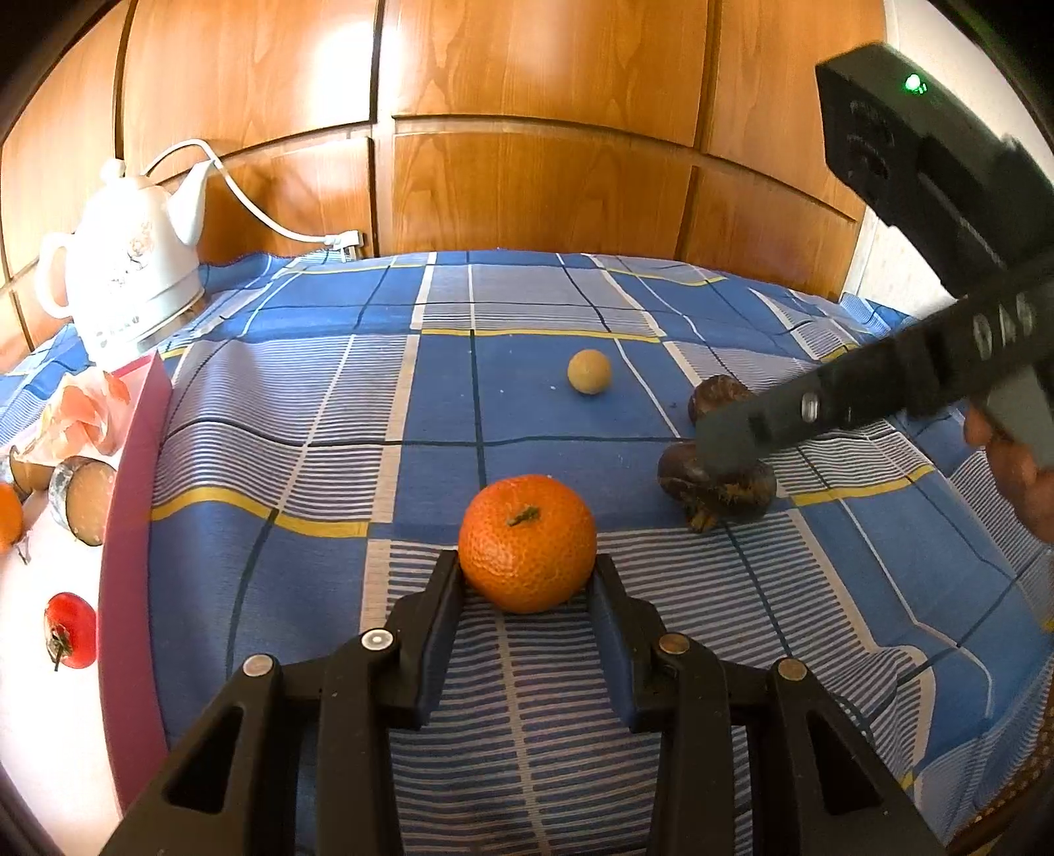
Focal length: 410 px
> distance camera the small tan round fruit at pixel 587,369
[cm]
20.1 cm
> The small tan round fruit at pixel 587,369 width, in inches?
0.9 in
